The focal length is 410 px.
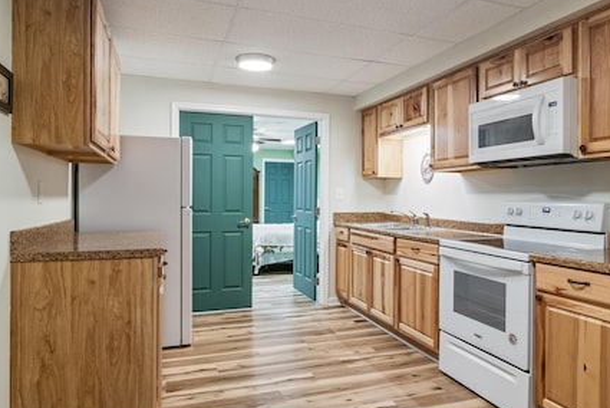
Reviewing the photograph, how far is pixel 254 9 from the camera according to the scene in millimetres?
2579

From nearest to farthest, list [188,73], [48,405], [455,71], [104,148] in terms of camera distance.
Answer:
[48,405]
[104,148]
[455,71]
[188,73]

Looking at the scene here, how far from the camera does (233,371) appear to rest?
287cm

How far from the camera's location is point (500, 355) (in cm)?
232

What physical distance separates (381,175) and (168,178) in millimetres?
2247

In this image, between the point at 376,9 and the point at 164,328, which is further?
the point at 164,328

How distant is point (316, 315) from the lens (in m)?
4.24

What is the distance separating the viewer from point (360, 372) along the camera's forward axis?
9.37ft

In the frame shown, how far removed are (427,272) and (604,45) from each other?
1758 millimetres

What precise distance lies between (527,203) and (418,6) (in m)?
1.50

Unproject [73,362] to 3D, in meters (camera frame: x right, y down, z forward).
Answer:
(-1.05, 0.72, 1.92)

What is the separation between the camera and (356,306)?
417 cm

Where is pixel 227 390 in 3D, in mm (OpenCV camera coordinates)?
(-480, 1159, 2597)

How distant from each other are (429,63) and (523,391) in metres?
2.53

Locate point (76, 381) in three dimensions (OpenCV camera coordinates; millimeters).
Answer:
(-1042, 811, 1927)

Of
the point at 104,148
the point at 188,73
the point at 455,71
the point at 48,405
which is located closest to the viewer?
the point at 48,405

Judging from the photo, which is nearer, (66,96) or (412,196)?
(66,96)

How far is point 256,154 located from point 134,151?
660 centimetres

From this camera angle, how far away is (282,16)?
268cm

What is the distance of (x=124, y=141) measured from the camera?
10.7 ft

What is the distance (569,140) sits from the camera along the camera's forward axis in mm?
2233

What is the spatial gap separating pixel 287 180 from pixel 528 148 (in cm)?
768

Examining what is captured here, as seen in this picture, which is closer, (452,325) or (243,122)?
(452,325)
